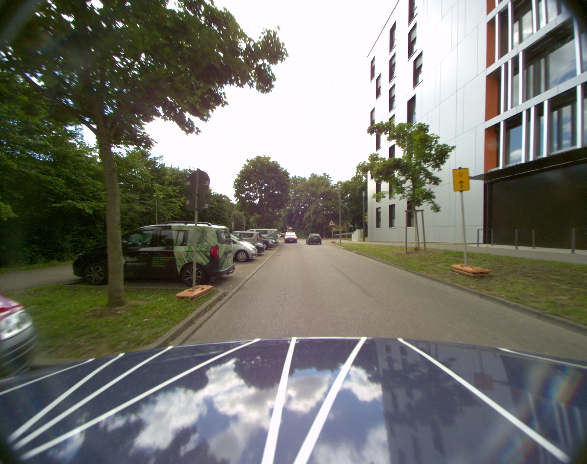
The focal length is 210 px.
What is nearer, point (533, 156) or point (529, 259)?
point (529, 259)

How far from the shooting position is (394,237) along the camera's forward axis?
19.4 metres

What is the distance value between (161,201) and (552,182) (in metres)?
23.0

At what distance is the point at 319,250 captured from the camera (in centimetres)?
1628

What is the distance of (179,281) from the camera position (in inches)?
223

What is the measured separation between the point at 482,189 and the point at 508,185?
116cm

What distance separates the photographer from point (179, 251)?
5755mm

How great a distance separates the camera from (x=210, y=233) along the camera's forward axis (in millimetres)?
5937

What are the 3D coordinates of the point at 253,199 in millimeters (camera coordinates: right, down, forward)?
(-5407, -4538, 27009)

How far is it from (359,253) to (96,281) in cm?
1193

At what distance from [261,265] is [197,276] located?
4.84 m

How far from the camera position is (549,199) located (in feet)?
28.6

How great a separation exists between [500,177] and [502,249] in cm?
407

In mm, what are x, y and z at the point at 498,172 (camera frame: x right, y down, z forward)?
(9483, -2883, 9574)

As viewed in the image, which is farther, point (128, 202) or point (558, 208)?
point (128, 202)

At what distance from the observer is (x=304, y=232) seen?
52583 millimetres

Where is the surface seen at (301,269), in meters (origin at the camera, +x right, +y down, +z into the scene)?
(0.27, 1.46, 8.48)

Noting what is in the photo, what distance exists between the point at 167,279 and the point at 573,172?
14966 mm

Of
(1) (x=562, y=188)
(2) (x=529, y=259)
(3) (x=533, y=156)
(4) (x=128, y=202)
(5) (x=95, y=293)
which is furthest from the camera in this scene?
(4) (x=128, y=202)

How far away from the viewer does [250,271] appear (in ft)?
29.3

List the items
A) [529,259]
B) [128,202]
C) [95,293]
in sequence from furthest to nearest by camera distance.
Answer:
[128,202] > [529,259] > [95,293]

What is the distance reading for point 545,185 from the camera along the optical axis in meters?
8.80

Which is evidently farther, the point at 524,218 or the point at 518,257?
the point at 524,218
